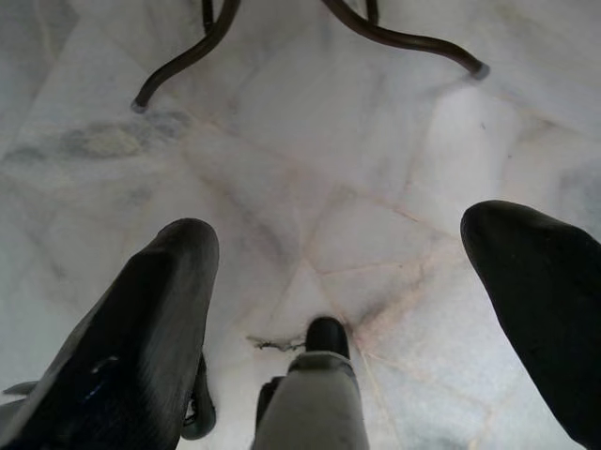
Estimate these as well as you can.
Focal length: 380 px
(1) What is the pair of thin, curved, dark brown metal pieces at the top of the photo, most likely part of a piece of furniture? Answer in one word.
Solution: Legs
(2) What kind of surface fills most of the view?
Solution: Pale marble floor
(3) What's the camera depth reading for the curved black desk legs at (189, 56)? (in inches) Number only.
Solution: 23.8
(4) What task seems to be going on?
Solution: An open gripper is pointed down at the floor, but no clear task can be seen.
